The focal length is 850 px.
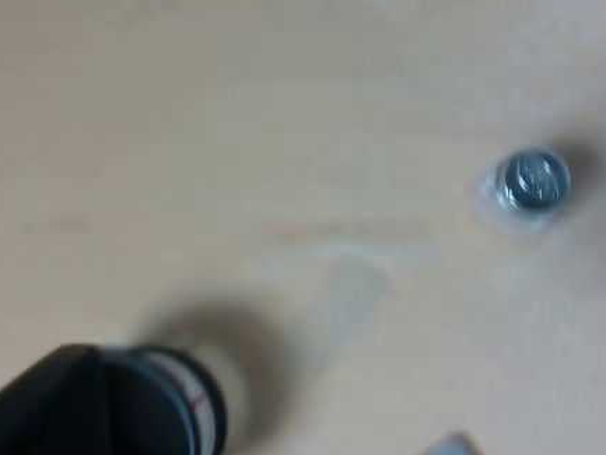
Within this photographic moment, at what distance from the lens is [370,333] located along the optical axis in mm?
463

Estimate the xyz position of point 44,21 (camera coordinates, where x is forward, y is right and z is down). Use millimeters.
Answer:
(488, -146, -117)

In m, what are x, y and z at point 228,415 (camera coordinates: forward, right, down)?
(0.462, -0.039, 0.099)

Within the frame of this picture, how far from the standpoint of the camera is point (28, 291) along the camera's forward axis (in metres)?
0.474

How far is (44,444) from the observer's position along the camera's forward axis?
0.094 meters

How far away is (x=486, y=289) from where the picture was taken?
18.20 inches

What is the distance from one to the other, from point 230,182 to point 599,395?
0.755 ft

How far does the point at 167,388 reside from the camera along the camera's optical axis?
376mm

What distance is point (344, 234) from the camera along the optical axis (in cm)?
46.9

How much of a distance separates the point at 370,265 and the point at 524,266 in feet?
0.277

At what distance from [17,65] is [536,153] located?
29.1cm

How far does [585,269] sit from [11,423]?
0.414 metres

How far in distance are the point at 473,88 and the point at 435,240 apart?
0.089 meters

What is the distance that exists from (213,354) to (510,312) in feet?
0.531

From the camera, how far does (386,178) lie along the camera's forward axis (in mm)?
472

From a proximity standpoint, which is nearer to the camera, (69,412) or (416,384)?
(69,412)

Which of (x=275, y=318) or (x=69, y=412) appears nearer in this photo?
(x=69, y=412)

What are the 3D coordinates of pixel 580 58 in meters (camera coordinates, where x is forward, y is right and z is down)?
(0.473, 0.157, -0.096)

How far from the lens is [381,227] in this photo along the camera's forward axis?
0.469 metres

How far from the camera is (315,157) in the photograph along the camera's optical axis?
47.5cm
